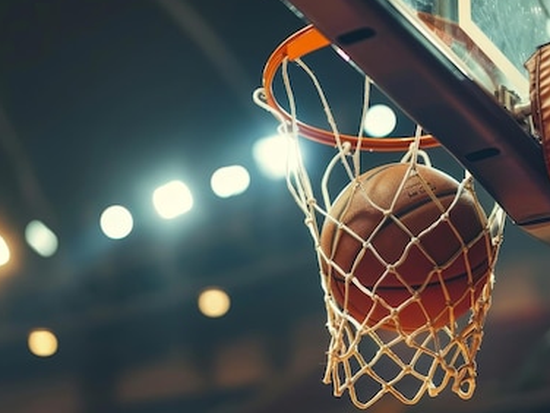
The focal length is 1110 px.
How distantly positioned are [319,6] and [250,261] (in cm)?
303

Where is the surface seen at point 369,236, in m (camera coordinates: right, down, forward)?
(0.15, 0.05, 1.78)

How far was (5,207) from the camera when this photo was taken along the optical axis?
13.3 feet

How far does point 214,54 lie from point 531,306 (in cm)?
159

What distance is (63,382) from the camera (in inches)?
157

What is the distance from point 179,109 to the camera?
4145 mm

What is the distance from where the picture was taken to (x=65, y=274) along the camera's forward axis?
4058 mm

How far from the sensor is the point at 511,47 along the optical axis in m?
1.58

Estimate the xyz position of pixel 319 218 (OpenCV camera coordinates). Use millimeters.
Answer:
(180, 50, 4463)

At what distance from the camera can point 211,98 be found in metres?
4.18

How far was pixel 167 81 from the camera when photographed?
413 cm

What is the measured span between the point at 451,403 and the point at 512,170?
2.90 m

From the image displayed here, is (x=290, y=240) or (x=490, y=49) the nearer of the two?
(x=490, y=49)

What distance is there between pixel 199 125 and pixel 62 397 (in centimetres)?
112

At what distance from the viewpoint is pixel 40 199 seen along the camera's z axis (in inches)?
159

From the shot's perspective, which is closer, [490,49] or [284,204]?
[490,49]

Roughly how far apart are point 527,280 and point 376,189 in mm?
2676

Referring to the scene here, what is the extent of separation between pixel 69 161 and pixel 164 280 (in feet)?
1.84

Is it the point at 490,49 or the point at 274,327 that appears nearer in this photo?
the point at 490,49

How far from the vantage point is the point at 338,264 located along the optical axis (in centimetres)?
183

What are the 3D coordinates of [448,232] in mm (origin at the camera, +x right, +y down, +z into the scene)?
(278, 41, 1774)
